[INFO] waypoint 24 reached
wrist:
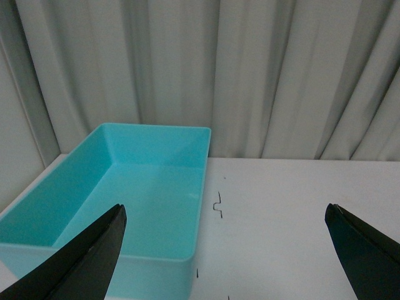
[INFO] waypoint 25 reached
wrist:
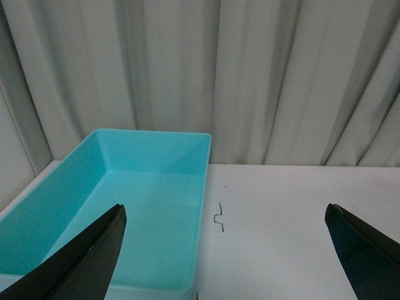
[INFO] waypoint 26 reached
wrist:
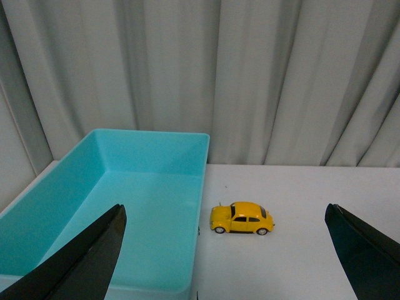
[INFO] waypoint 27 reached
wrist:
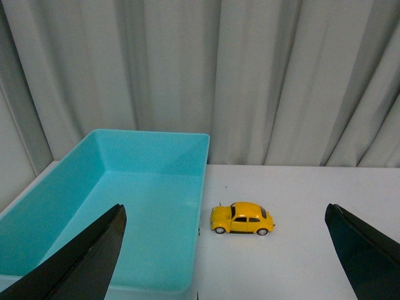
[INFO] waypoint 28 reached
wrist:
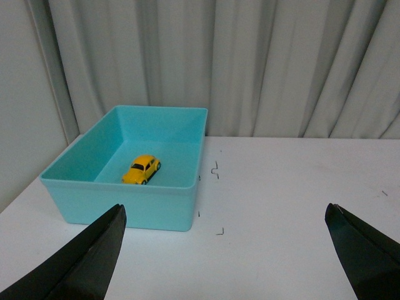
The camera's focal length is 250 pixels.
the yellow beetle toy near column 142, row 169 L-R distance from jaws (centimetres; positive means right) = -12.1
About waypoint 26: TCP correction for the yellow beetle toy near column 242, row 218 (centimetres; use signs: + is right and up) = (6.0, -21.9)
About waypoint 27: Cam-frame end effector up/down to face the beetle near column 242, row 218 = down
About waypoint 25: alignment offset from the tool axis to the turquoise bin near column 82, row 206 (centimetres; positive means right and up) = (-22.7, -24.7)
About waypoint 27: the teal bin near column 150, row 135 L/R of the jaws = left
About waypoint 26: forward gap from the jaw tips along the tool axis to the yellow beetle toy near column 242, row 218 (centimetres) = 21.5
